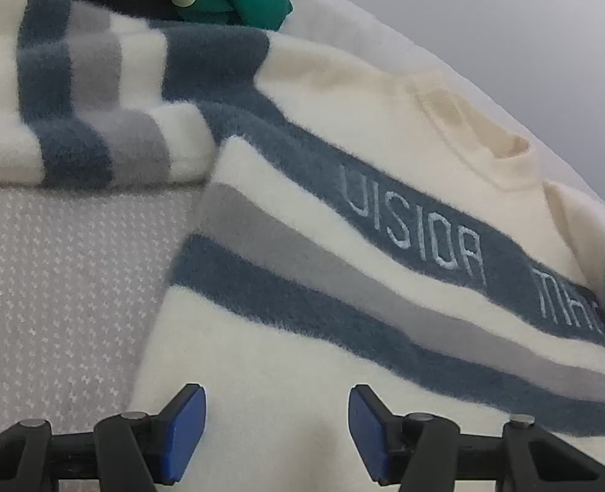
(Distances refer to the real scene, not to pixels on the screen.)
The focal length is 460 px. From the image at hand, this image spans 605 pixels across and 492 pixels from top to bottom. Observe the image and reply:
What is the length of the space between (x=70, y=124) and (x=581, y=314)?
0.421m

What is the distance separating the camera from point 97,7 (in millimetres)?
278

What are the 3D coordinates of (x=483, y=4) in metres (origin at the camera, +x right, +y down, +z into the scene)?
(0.622, -0.845, 1.345)

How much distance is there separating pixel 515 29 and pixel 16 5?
1.587 m

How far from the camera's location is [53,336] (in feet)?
0.547

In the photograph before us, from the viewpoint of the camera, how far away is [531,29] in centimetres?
134.1

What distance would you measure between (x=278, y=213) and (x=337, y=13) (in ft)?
1.742

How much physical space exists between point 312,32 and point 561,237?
0.431 metres

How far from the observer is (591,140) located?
4.863 ft

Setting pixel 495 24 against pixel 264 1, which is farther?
pixel 495 24

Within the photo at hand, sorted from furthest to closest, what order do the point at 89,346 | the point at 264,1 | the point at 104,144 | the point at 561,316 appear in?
the point at 264,1 > the point at 561,316 > the point at 104,144 > the point at 89,346

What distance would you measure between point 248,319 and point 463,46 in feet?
5.139

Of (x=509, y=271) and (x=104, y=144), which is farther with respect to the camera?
(x=509, y=271)

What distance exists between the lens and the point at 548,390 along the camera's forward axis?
271 mm

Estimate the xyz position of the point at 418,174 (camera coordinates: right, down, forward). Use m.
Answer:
(0.096, -0.061, 0.374)

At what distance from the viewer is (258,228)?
0.234 meters

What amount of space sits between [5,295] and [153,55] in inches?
7.12

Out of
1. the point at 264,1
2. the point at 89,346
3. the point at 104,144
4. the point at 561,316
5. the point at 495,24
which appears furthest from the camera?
the point at 495,24

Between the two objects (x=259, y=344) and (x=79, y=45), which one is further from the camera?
(x=79, y=45)

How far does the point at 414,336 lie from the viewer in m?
0.251

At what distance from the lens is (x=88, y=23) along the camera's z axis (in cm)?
26.6

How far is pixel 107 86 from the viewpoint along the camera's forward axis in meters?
0.251

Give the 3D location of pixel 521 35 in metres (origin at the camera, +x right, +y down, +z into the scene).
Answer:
(0.767, -0.756, 1.364)
